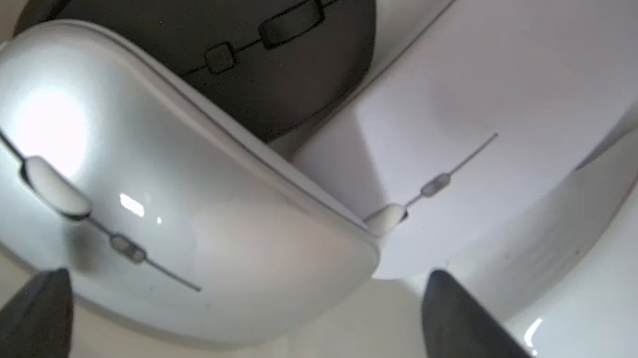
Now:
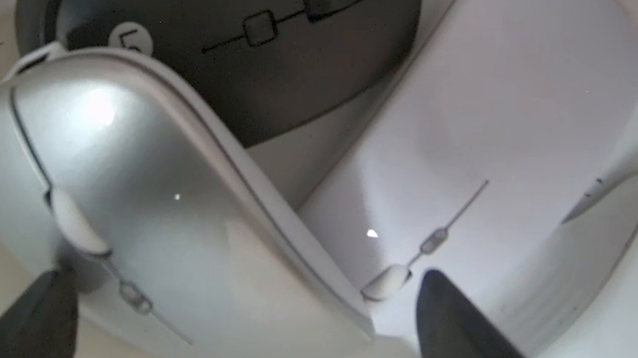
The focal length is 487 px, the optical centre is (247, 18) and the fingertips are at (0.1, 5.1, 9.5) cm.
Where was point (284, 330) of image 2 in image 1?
[285, 266]
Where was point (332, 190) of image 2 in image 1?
[327, 140]
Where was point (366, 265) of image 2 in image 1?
[367, 201]
